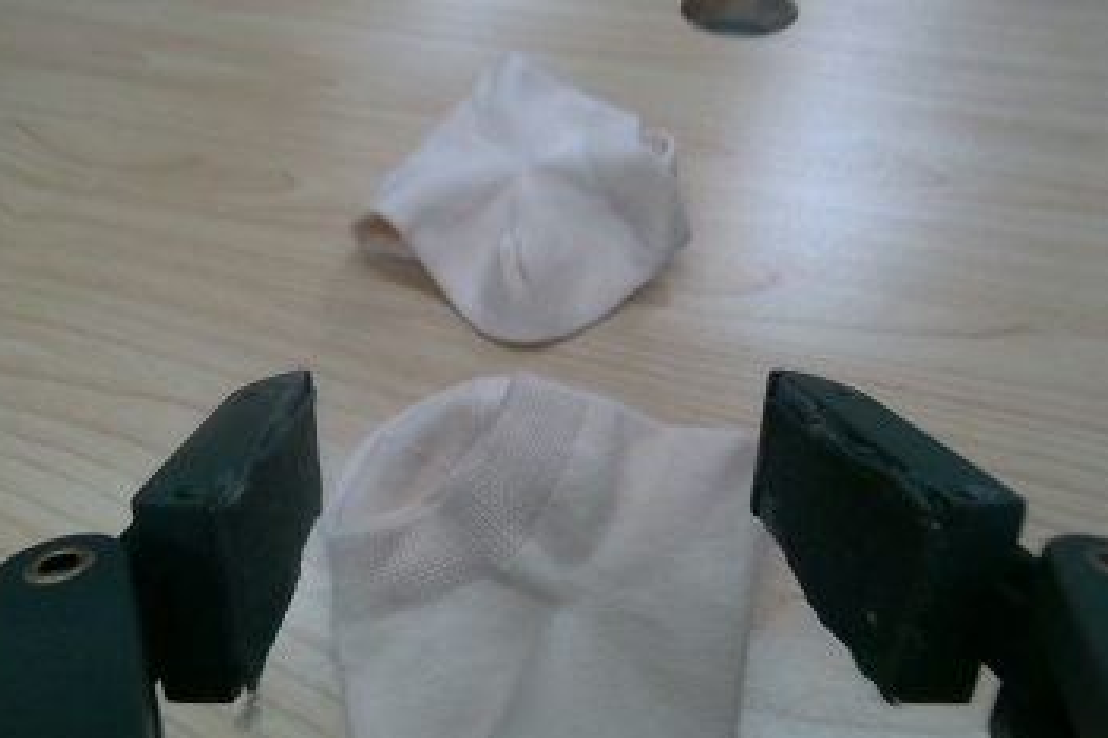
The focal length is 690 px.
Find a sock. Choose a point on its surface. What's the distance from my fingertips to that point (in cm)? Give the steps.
Where the fingertips would meet: pixel (537, 419), depth: about 11.2 cm
Sock: pixel (527, 201), depth: about 20.1 cm
Forward = object depth - fingertip depth = 20.1 - 11.2 = 8.9 cm
Right of the fingertips: about 0.4 cm
Down from the fingertips: about -5.9 cm
Distance = sqrt(forward^2 + right^2 + down^2) = sqrt(8.9^2 + 0.4^2 + (-5.9)^2) = 10.7 cm
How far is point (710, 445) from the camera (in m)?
0.16
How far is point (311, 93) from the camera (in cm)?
28.3
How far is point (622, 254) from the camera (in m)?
0.20
